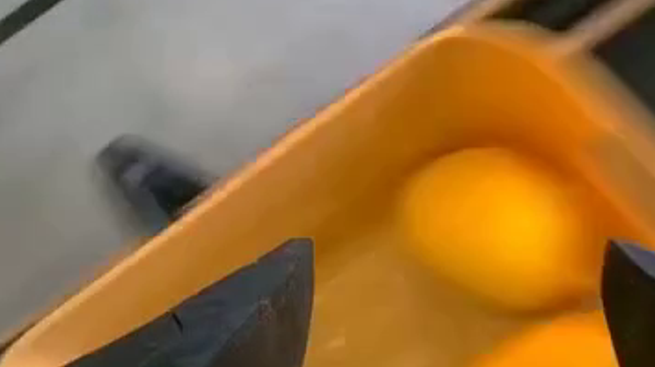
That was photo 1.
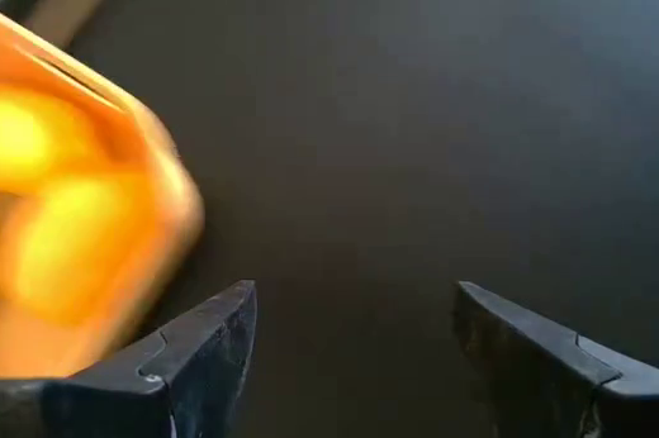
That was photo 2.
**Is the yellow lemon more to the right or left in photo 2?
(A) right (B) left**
B

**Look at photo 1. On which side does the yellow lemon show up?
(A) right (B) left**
A

